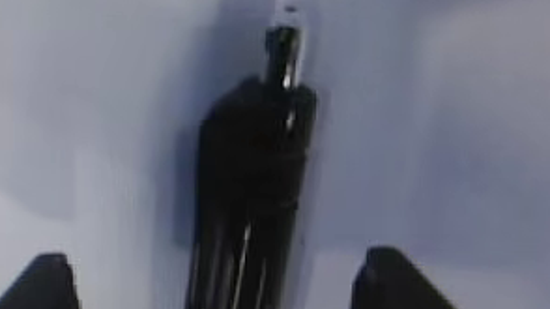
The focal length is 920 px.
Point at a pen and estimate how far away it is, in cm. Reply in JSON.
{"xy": [255, 137], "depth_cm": 12.8}
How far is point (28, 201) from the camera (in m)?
0.142
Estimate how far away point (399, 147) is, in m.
0.137
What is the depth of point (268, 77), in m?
0.132
